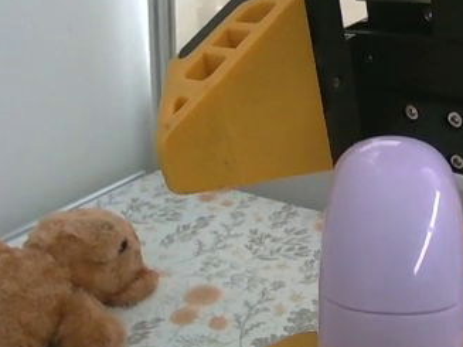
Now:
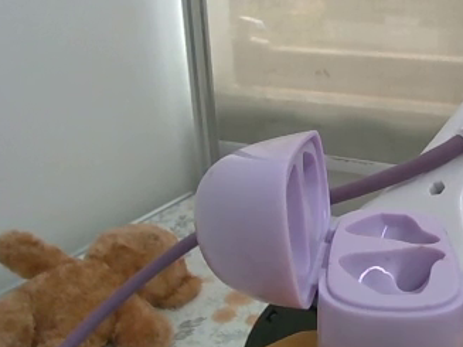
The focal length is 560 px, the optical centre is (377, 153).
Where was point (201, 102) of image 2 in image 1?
[161, 73]
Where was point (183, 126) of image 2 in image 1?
[138, 98]
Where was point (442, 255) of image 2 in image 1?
moved
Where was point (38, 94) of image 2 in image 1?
out of view
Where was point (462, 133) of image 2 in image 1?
moved
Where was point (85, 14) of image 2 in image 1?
out of view
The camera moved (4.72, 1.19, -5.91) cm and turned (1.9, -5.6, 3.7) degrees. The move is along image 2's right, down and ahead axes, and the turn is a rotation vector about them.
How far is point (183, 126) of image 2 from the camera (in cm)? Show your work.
Match in image 1: (138, 98)
Lens distortion: small
Without the rotation = (138, 98) rotated by (-1.9, 5.6, -3.7) degrees = (198, 132)
Shift in x = 198 - 183 = 15 px
Pixels from centre = 198 - 377 = -179 px
Depth = (focal length * move right - pixels from centre * move ahead) / shift = (560 * 4.72 - (-179) * (-5.91)) / 15 = (2643.2 - 1057.89) / 15 = 1585.31 / 15 = 105.7 cm
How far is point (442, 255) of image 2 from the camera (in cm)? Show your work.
Match in image 1: it moved, so can't triangulate
Depth ≈ 7.7 cm
